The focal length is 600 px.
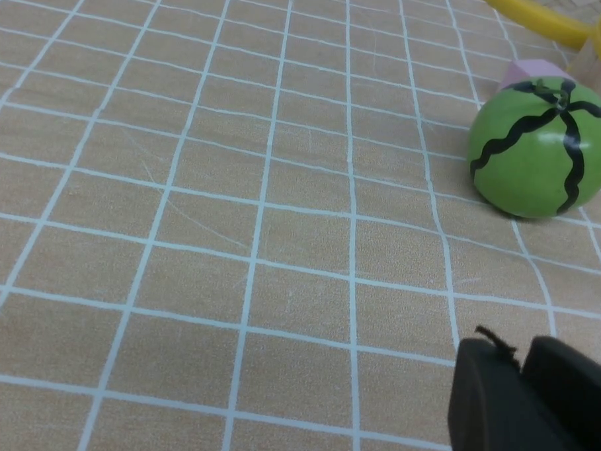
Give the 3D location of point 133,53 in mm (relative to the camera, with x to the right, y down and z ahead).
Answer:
(-105, -108, 374)

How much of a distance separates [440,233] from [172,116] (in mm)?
162

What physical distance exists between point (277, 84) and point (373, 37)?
119 mm

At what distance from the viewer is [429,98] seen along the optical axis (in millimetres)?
421

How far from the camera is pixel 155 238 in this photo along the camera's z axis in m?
0.267

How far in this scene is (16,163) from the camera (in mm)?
280

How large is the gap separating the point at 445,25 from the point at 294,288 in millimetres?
343

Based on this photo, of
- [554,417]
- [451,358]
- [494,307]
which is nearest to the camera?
[554,417]

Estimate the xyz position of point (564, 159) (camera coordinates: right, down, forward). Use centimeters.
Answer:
(12.8, -3.2, 29.7)

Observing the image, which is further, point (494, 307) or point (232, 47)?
point (232, 47)

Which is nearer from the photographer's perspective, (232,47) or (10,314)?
(10,314)

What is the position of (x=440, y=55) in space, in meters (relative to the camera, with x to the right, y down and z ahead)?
(0.109, -0.133, 0.474)

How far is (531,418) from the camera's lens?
90mm

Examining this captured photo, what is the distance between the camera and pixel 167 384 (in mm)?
218

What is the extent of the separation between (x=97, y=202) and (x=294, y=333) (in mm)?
111

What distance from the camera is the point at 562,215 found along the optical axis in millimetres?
358

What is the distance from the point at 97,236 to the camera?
26.0cm

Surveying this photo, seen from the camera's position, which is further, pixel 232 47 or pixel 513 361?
pixel 232 47

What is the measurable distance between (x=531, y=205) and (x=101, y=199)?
8.56 inches

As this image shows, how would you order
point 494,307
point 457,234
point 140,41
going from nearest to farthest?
point 494,307
point 457,234
point 140,41

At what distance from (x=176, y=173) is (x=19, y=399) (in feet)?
0.451

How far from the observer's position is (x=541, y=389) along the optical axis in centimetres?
10.1

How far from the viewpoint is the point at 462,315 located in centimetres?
27.8
